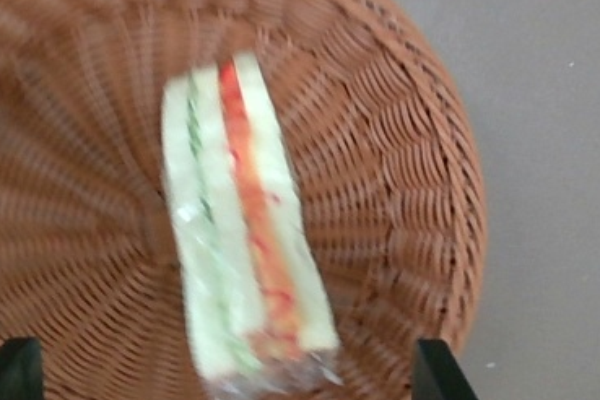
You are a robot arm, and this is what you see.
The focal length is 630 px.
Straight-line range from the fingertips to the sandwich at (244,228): 0.075 m.
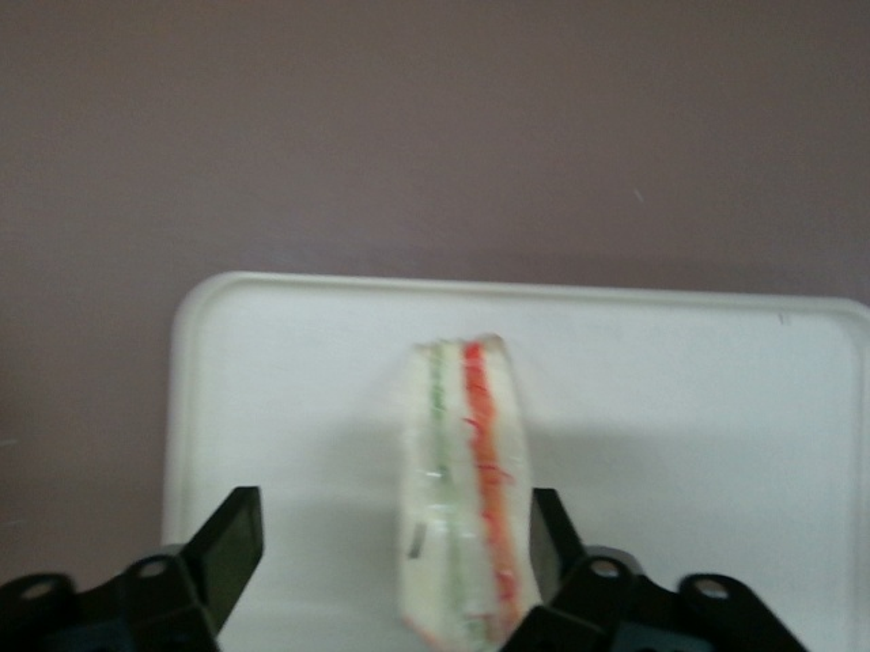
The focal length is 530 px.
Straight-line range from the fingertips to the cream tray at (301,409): 0.131 m.
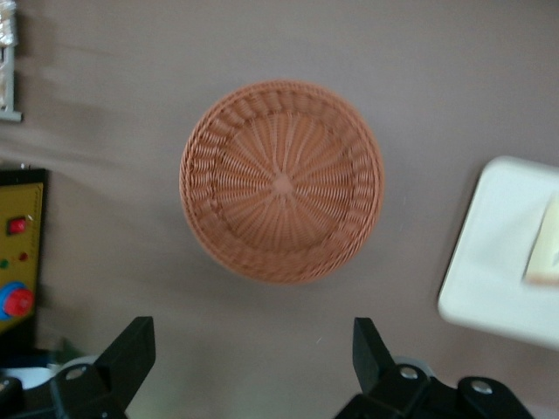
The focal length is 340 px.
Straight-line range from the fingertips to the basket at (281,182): 0.375 m.
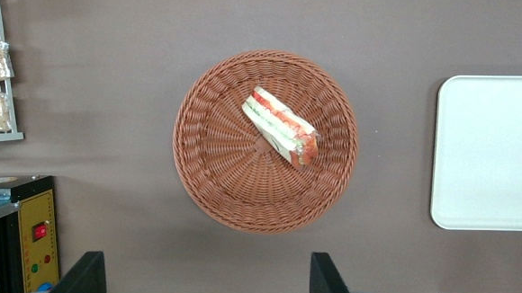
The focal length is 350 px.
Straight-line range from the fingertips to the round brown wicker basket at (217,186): 0.436 m.
